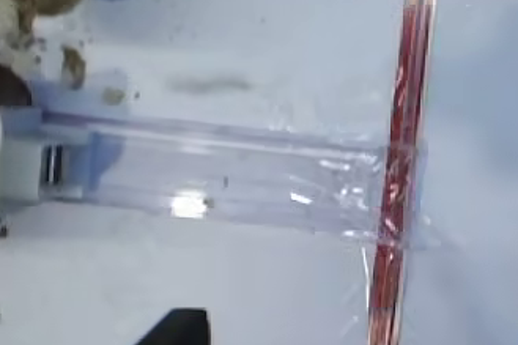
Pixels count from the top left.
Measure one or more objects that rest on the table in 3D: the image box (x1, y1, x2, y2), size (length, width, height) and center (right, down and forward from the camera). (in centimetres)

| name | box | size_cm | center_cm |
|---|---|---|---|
| clear plastic strip | [41, 115, 389, 241] | [12.2, 3.6, 1.5] | [-1.5, 0.2, 29.0] |

